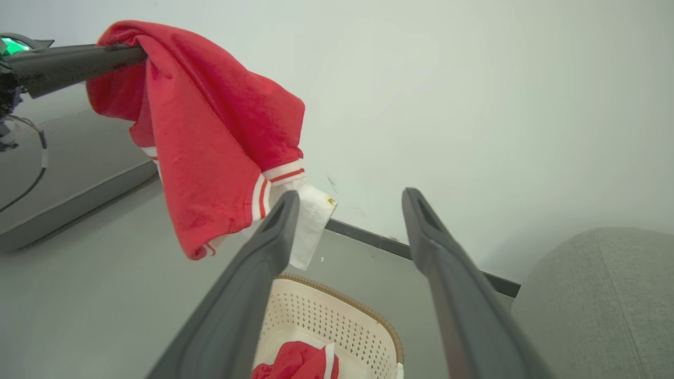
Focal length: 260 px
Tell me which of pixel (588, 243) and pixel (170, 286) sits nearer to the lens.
Pixel (588, 243)

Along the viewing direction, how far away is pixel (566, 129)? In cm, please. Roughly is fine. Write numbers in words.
Thirty-eight centimetres

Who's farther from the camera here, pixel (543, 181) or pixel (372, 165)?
Pixel (372, 165)

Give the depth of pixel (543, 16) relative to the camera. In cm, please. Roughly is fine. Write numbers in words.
Thirty-four centimetres

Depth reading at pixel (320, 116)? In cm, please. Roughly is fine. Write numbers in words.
Fifty-nine centimetres

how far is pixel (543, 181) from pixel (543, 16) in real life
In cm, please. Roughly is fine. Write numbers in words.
Twenty-five centimetres

